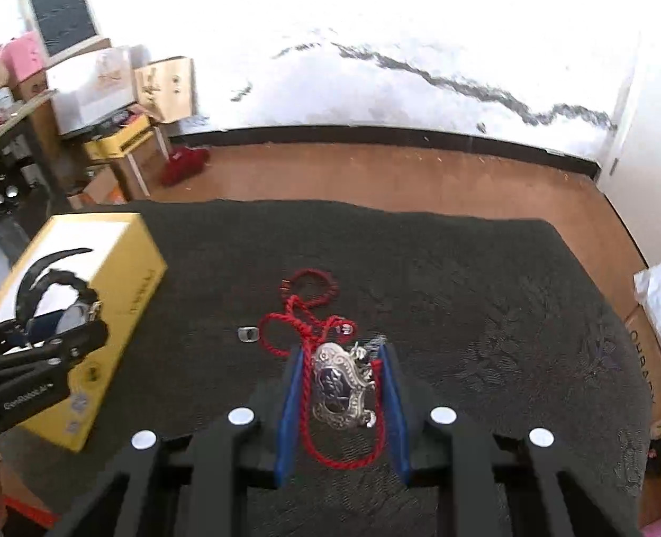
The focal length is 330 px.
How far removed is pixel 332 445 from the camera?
10.92 inches

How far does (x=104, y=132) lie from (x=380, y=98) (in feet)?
4.163

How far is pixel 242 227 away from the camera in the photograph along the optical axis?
1.635 feet

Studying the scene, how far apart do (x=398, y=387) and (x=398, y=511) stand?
23.3 centimetres

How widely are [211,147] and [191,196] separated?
478 millimetres

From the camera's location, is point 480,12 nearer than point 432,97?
Yes

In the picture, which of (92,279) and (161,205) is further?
(161,205)

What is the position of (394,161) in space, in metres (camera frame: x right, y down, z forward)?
(0.295, -0.503, 1.447)

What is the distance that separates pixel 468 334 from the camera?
347 millimetres

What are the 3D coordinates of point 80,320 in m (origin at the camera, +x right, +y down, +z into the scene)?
(-0.163, 0.032, 0.163)

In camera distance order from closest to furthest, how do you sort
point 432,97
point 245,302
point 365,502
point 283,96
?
point 365,502 < point 245,302 < point 432,97 < point 283,96

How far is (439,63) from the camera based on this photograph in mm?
1195

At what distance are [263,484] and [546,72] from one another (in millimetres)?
1741

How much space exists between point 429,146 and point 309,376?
1.615m

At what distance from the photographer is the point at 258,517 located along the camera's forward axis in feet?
0.753

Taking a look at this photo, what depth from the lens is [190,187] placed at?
144.5cm

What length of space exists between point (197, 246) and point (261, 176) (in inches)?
40.93

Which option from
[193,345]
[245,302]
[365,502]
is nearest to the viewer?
[365,502]

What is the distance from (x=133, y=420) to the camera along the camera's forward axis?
0.293 metres

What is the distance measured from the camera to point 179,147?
1.530 metres

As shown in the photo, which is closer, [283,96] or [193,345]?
[193,345]

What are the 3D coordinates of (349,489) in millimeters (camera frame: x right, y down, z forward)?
(16, 202, 247)

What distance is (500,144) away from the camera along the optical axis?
55.05 inches
